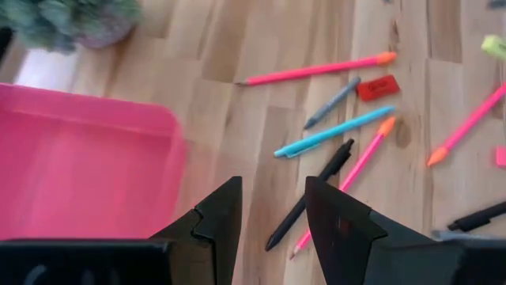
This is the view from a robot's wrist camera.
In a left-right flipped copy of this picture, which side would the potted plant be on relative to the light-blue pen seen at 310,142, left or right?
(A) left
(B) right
(B) right
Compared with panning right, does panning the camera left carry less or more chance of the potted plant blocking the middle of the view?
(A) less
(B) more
(B) more
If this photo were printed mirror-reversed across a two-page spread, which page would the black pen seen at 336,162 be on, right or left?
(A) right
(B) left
(B) left
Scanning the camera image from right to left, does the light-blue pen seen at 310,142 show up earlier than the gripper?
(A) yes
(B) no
(A) yes
